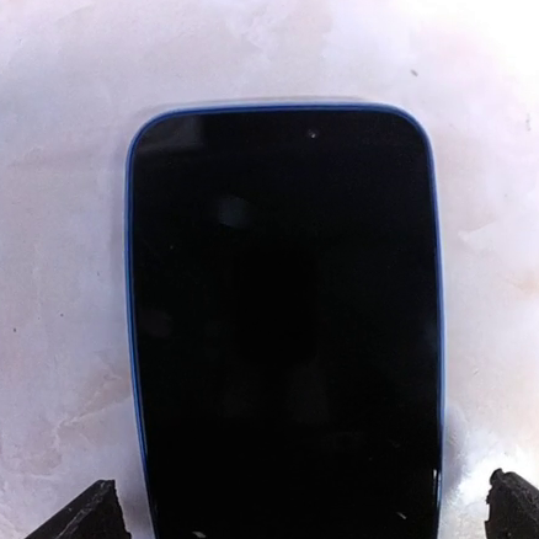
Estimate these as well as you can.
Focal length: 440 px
**how far is the hand from the phone seen at (283, 240) at the finger tips
(A) 62 mm
(B) 189 mm
(C) 108 mm
(D) 331 mm**
(A)

